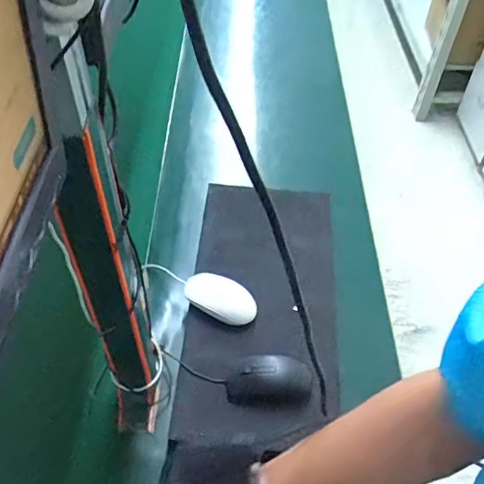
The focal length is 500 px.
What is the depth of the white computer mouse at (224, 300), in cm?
73.7
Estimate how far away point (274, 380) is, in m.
0.643
